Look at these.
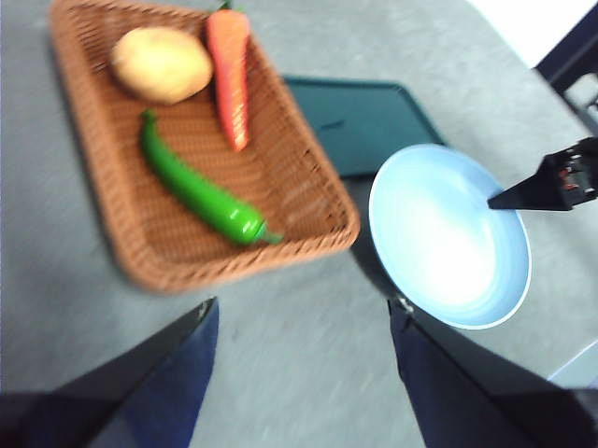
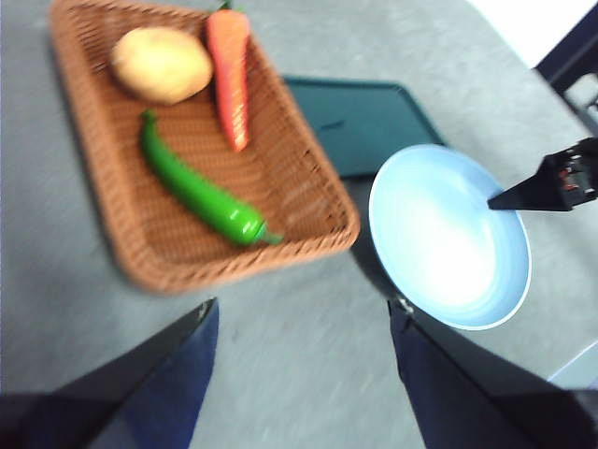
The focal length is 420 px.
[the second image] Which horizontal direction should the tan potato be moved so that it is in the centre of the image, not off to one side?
right
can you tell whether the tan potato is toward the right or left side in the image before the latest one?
left
